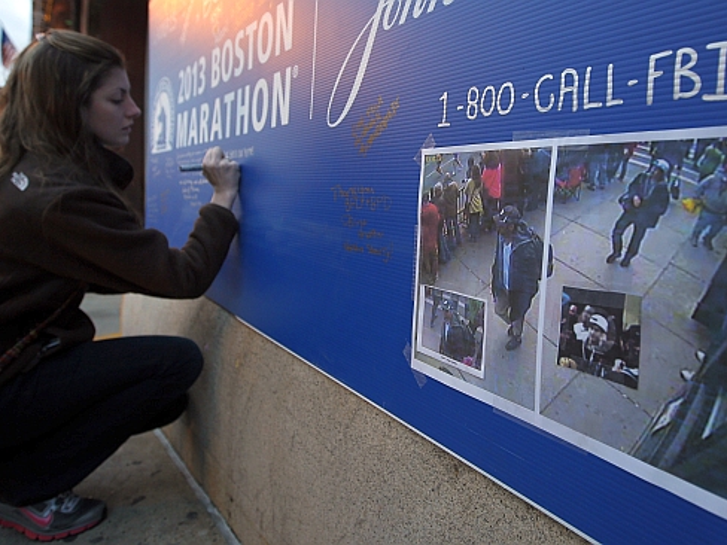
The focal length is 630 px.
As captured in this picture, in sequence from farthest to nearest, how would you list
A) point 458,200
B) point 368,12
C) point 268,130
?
1. point 268,130
2. point 368,12
3. point 458,200

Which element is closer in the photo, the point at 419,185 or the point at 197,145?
the point at 419,185

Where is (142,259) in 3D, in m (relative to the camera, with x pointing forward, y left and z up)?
(1.91, 0.68, 0.04)

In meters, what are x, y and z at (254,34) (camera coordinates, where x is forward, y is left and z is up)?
(2.09, 0.36, 0.79)

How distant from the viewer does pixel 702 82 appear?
787mm

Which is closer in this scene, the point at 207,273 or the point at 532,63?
the point at 532,63

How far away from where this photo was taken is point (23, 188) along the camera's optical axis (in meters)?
1.86

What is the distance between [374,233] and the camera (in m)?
1.43

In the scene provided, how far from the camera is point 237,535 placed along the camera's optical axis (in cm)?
214

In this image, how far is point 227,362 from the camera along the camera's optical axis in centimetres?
231

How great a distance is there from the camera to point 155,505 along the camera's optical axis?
2415 mm

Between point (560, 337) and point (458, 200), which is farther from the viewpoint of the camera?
point (458, 200)

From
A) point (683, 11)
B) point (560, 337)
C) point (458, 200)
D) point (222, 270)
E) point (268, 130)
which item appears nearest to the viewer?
point (683, 11)

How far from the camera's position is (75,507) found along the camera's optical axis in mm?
2228

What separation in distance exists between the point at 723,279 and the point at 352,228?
2.92 feet

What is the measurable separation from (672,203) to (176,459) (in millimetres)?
2523

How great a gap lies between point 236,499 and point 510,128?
5.35 ft

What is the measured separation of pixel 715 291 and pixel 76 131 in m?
1.96

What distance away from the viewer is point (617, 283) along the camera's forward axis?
34.8 inches

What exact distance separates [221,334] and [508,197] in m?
1.60

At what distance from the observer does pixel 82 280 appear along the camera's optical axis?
2.01 metres

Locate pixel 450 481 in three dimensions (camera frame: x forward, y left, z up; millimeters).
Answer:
(1217, -167, -402)

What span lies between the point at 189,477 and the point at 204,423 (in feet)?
1.16
